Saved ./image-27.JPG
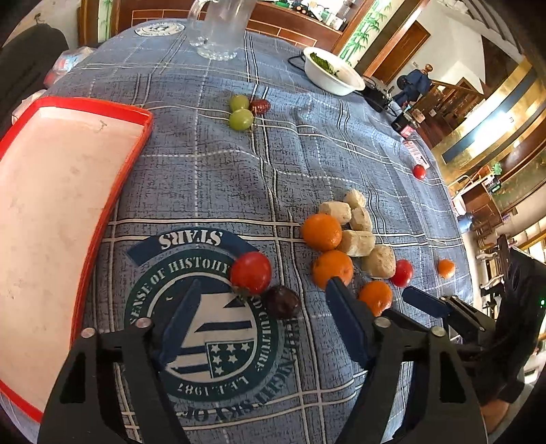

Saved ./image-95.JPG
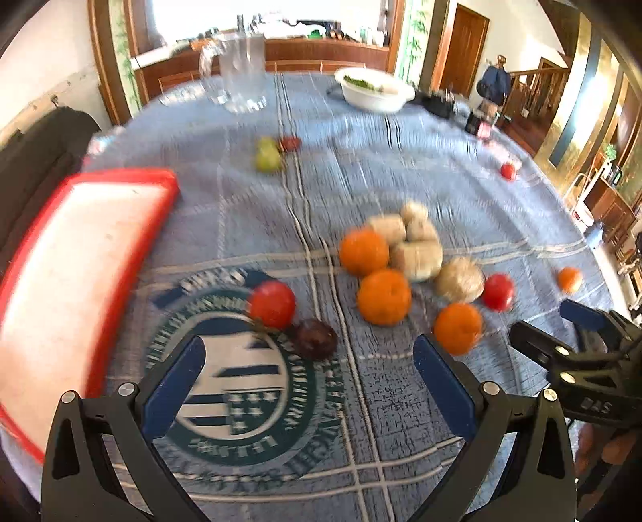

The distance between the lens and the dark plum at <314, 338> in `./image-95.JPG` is 138 mm.
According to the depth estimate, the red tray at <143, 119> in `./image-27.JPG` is 165 mm from the camera.
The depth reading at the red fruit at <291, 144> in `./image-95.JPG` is 269 mm.
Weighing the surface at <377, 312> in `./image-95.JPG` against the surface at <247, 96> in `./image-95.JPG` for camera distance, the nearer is the surface at <377, 312> in `./image-95.JPG`.
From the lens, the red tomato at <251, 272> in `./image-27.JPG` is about 140 mm away.
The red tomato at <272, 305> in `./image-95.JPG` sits 143 mm from the camera.
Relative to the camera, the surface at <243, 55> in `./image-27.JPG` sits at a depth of 326 mm.
